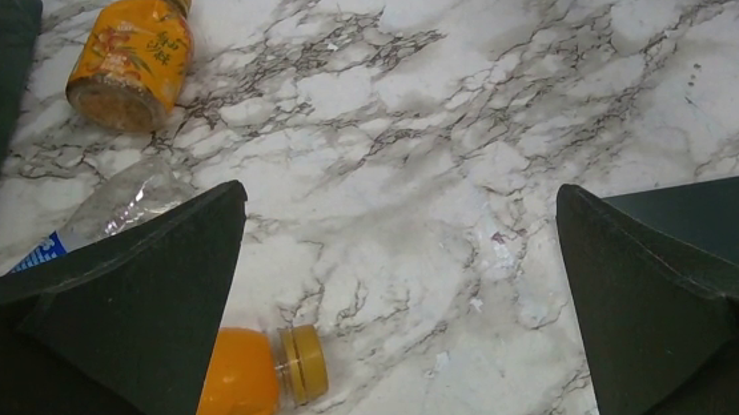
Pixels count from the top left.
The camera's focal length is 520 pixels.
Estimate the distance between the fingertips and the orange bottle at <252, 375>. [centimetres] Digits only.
17.9

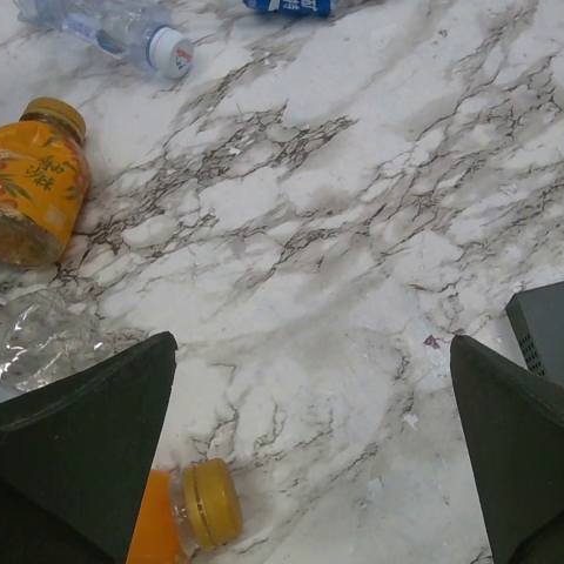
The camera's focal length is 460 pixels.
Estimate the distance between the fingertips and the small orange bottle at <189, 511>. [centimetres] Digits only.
12.2

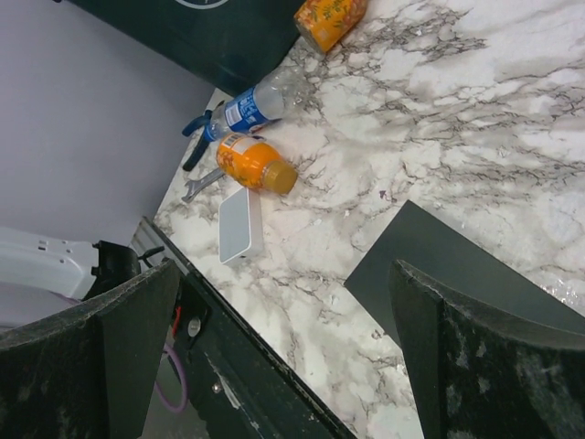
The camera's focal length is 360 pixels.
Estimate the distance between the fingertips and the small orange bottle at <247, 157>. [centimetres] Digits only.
33.6

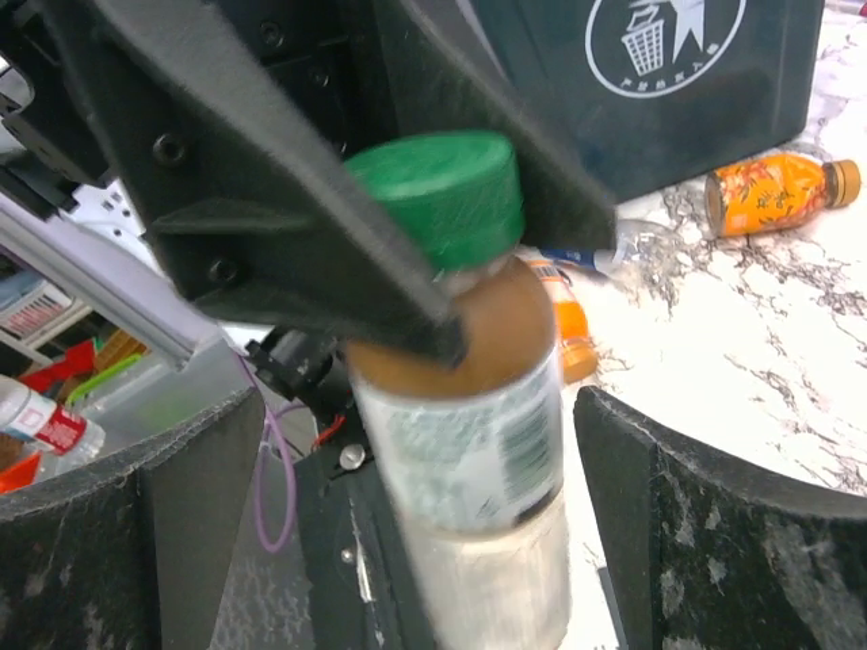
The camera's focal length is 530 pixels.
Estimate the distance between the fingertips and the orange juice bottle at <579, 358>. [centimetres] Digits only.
34.9

